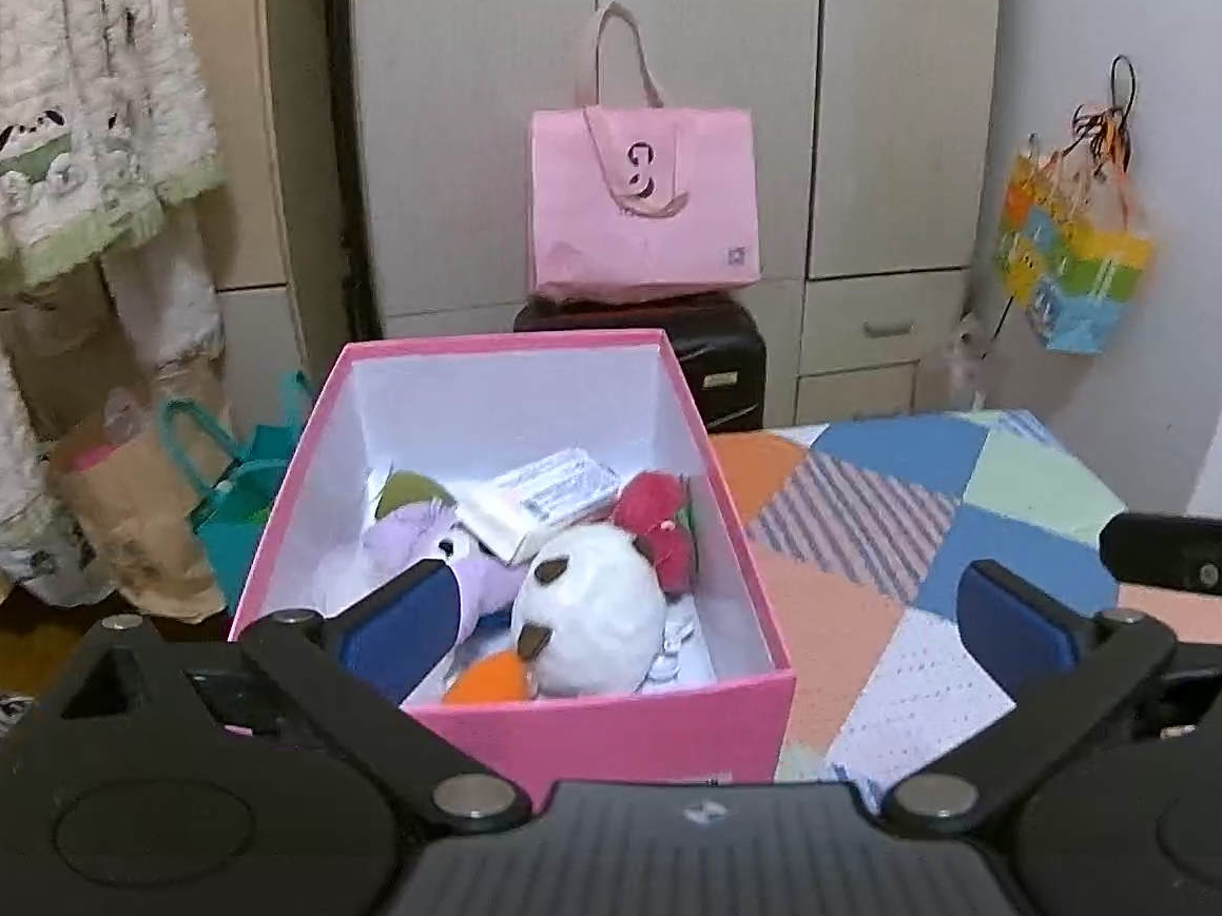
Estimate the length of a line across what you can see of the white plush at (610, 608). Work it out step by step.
Actual size ≈ 7.0 cm
Edge pixels: (514, 614), (665, 605)
Size in pixels = √((665 − 514)² + (614 − 605)²) = 151 px
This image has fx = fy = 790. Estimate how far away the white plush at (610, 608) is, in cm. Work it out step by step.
Distance from the camera = focal length × actual size / size in pixels = 790 × 7.0 / 151 = 36.6 cm
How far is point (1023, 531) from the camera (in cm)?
49.8
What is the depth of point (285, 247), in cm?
116.0
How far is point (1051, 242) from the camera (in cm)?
102.0
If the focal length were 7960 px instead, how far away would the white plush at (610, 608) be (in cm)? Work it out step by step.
Distance from the camera = focal length × actual size / size in pixels = 7960 × 7.0 / 151 = 369.0 cm
